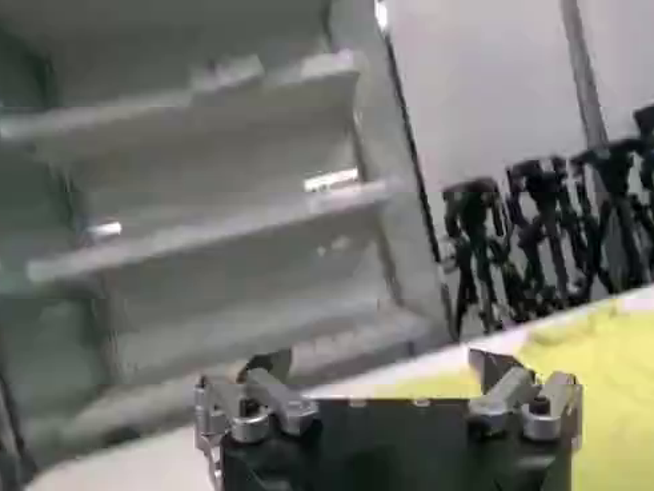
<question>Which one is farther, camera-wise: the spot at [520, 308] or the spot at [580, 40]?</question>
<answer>The spot at [580, 40].</answer>
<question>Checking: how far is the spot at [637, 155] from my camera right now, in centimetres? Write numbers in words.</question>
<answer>One hundred forty-four centimetres.</answer>
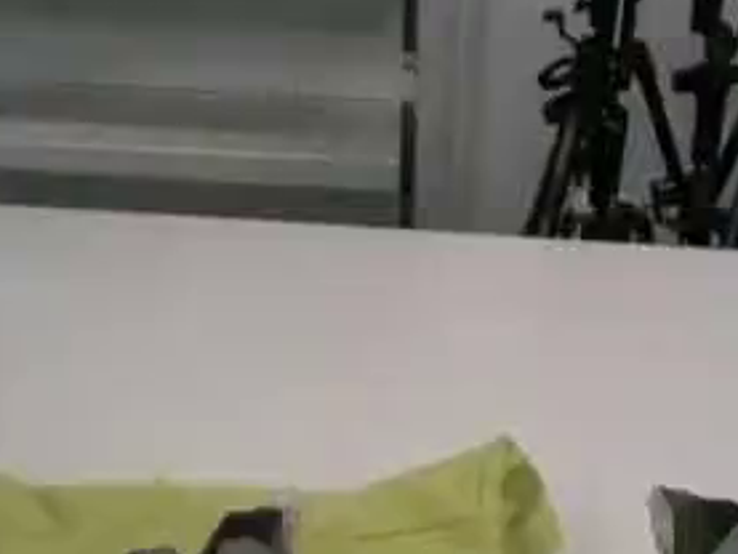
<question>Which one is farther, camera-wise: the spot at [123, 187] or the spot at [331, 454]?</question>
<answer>The spot at [123, 187].</answer>
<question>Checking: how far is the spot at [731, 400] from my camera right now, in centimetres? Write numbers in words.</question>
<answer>Forty-five centimetres.</answer>
